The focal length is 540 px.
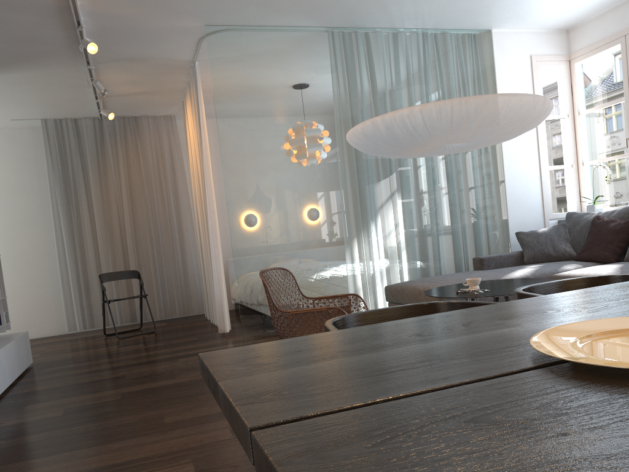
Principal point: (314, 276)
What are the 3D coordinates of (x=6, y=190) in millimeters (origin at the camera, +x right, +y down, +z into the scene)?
(-4009, -1119, 7069)

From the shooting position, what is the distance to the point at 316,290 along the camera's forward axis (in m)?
4.96

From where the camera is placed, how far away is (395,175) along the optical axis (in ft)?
17.0

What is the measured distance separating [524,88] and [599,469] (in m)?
5.90

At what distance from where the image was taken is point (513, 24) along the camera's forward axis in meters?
5.40

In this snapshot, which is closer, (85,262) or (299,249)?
(299,249)

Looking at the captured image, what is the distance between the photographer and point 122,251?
23.7 ft

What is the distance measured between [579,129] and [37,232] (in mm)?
6713

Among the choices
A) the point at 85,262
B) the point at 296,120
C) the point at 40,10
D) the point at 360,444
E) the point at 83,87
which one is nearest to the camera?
the point at 360,444

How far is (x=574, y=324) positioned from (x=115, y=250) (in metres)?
6.95

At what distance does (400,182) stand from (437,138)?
5.20 ft

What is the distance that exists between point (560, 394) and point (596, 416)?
3.2 inches

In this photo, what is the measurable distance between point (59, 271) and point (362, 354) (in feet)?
22.6

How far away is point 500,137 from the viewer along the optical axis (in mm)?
3808

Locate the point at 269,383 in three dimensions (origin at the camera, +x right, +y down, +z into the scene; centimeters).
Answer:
(-7, 16, 83)

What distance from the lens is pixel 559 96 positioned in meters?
38.8

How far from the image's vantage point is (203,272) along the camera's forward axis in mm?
6663

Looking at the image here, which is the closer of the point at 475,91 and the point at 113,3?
the point at 113,3

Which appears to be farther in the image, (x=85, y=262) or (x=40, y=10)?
(x=85, y=262)

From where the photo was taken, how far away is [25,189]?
281 inches

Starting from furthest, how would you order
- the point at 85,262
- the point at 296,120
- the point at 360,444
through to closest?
1. the point at 85,262
2. the point at 296,120
3. the point at 360,444

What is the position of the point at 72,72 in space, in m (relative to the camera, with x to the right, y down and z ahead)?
(-2.39, -2.01, 5.36)

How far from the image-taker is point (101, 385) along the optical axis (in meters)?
3.99
